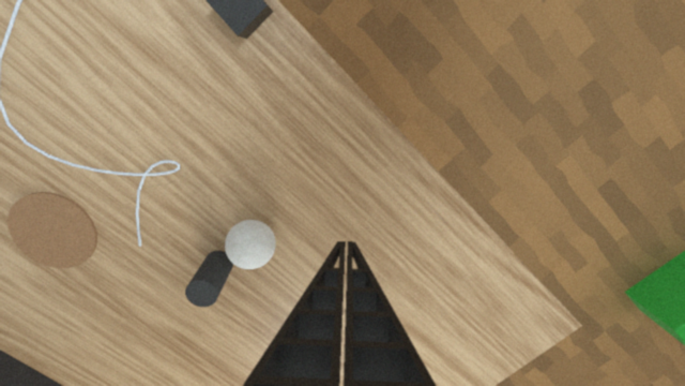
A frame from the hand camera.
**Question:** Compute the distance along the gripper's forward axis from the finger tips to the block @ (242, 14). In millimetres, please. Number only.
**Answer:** 206

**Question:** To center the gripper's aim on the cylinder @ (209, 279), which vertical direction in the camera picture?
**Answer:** down

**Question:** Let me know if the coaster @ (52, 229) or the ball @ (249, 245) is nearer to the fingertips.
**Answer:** ball

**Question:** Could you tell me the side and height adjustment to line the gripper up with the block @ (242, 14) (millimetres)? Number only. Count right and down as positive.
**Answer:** -98, -124

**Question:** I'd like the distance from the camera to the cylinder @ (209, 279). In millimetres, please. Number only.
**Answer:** 385

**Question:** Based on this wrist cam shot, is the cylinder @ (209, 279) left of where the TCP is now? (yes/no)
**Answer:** yes

